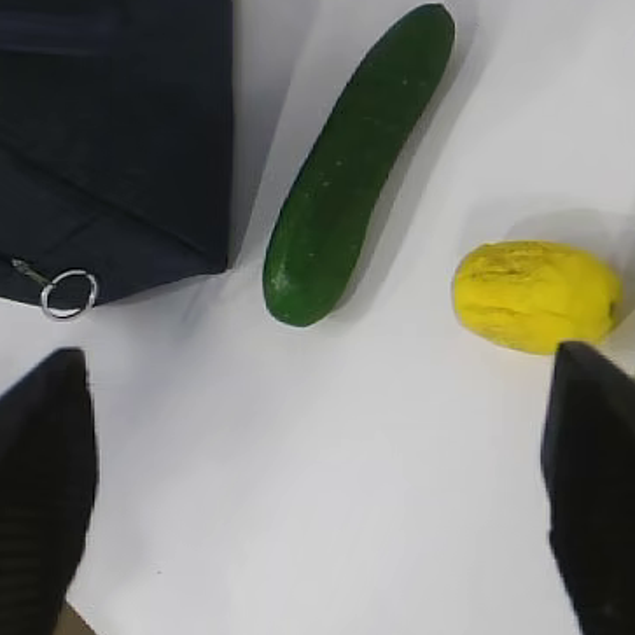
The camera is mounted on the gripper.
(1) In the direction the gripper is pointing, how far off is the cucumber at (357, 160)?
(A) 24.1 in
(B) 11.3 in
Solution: (B) 11.3 in
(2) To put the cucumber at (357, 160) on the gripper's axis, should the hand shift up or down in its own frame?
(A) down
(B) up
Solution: (A) down
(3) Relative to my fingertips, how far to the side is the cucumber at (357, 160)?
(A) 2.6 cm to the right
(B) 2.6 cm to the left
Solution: (A) 2.6 cm to the right
